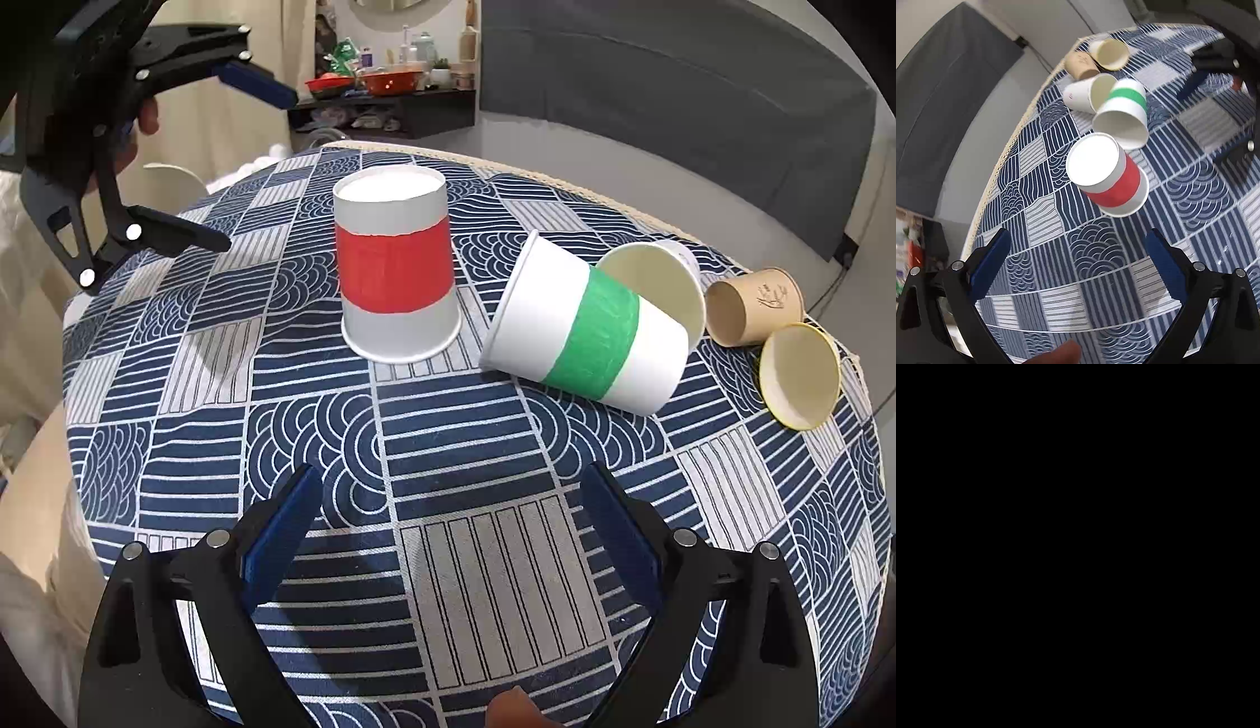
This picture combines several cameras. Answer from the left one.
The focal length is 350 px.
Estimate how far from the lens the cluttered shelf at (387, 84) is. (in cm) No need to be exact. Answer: Around 66 cm.
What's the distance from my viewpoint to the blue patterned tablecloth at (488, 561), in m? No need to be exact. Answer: Close to 0.12 m.
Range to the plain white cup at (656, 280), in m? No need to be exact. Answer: Somewhere near 0.16 m.
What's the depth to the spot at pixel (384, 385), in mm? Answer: It's about 179 mm away.
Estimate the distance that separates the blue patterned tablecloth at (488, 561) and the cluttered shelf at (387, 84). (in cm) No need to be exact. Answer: They're about 101 cm apart.
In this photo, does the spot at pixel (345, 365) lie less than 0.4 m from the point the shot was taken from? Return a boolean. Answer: True
